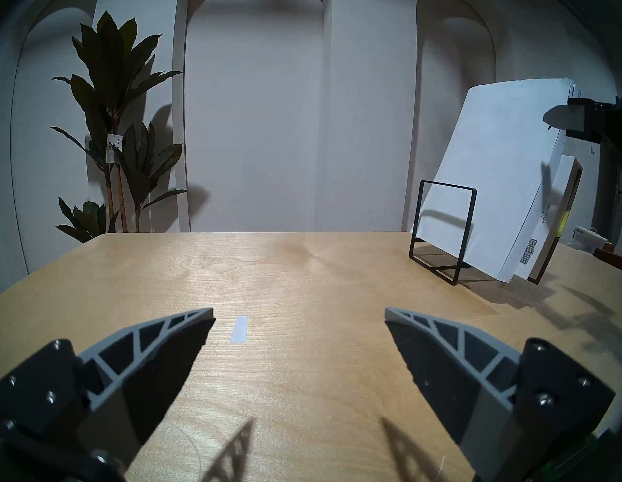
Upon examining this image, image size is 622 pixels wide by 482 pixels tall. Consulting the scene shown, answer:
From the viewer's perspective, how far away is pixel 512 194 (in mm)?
299

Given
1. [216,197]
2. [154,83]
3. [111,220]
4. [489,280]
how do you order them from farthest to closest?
1. [216,197]
2. [111,220]
3. [154,83]
4. [489,280]

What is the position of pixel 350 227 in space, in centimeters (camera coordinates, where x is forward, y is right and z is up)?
(149.7, 23.2, 7.9)

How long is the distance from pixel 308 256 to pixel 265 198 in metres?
1.16

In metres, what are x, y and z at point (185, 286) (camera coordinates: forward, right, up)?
(0.325, -0.167, -0.061)

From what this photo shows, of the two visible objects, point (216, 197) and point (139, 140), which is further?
point (216, 197)

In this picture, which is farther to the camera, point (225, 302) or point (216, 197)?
point (216, 197)

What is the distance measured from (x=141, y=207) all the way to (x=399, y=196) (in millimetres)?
1435

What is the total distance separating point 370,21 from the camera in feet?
3.87

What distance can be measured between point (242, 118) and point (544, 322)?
1532 millimetres

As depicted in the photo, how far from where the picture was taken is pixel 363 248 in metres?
0.51

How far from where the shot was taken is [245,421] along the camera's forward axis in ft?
0.50

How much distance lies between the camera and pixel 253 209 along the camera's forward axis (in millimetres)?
1544

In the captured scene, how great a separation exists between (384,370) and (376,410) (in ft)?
0.14

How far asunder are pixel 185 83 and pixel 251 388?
1613mm

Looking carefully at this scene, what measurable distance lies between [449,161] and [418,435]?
0.42 meters

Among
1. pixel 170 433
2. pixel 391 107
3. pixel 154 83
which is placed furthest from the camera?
pixel 391 107

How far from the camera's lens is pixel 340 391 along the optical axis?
18.3 cm

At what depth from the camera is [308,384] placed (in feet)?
0.62

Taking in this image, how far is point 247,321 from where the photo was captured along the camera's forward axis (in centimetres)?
26.1

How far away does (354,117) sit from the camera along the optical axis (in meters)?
1.32

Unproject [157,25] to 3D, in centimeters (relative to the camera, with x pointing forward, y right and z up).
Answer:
(99.8, -75.3, 106.9)
